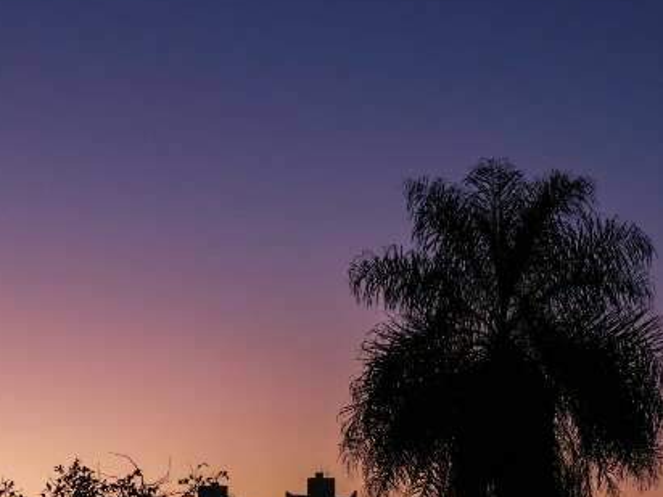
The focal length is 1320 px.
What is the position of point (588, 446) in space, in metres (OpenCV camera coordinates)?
(4.01, 3.10, 20.77)

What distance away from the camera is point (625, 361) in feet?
68.4

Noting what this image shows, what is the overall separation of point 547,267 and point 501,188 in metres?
1.82

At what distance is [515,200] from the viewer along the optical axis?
73.6 feet

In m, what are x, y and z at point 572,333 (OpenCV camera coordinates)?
(3.80, 1.35, 21.02)

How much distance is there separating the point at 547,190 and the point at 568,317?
2.30m

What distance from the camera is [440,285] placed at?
21733 millimetres

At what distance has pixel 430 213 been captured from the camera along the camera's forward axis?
2250cm

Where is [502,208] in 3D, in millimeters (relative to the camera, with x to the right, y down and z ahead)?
(2888, -678, 22421)

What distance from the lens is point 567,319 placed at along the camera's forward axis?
21.2 meters

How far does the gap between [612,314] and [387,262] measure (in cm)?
380

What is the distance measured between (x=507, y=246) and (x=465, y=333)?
1.64m

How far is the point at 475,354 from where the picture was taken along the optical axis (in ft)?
69.7

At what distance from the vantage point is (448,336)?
70.0ft

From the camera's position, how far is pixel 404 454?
2144 cm

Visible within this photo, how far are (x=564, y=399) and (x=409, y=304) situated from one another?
298 cm

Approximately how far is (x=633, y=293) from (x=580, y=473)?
3038 mm

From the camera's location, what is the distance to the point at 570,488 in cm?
2086
